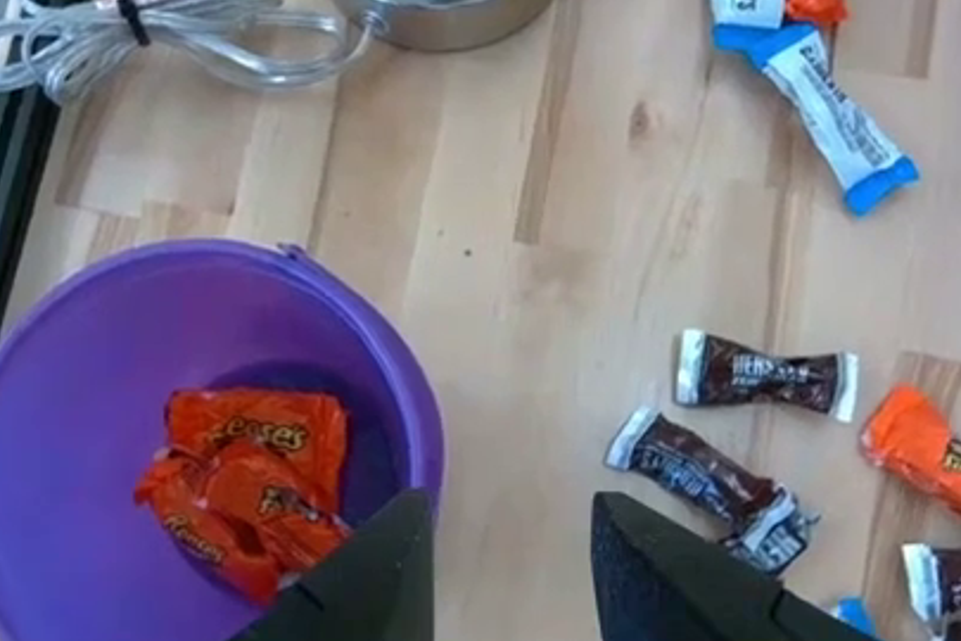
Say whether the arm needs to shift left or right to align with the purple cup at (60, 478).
left
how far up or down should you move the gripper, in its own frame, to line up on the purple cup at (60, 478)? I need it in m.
down 0.068 m
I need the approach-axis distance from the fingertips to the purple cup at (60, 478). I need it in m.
~0.150 m
